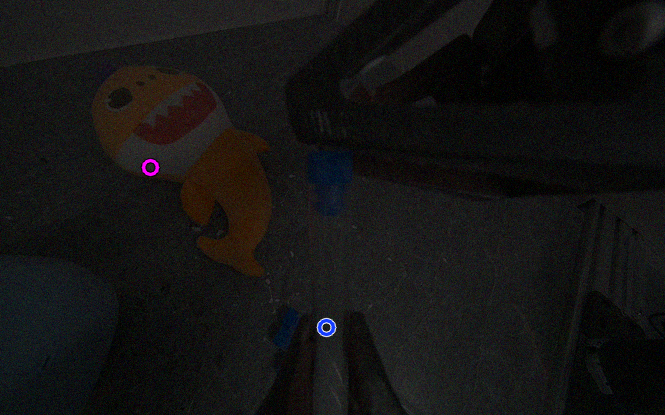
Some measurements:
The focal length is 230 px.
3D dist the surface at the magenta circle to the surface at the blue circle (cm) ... 22.8
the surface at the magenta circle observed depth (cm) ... 21.8
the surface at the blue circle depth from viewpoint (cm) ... 8.3
